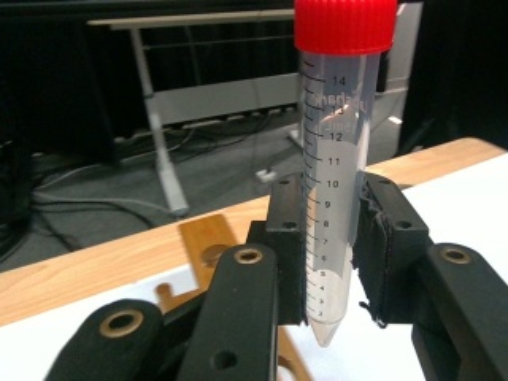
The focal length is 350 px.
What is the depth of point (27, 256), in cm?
120.6
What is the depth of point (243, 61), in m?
1.926
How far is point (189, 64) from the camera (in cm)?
174.5
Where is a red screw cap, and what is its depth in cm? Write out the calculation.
Pixel: (342, 27)
Endpoints: (296, 27), (392, 27)
Apparent size = 392 - 296 = 96 px
Real size ≈ 1.9 cm
Depth = focal length × real size / apparent size = 350 × 1.9 / 96 = 6.9 cm
